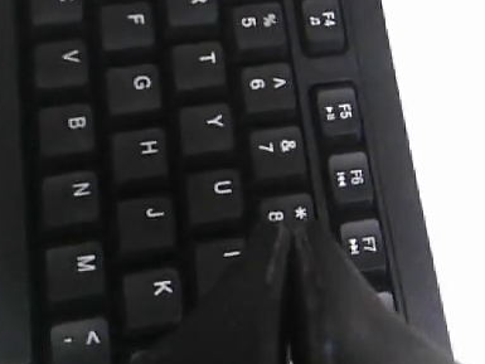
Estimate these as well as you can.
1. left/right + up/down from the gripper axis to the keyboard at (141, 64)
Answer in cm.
Left by 4.1 centimeters, up by 2.7 centimeters
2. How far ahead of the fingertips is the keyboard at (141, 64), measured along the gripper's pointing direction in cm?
About 7.3 centimeters
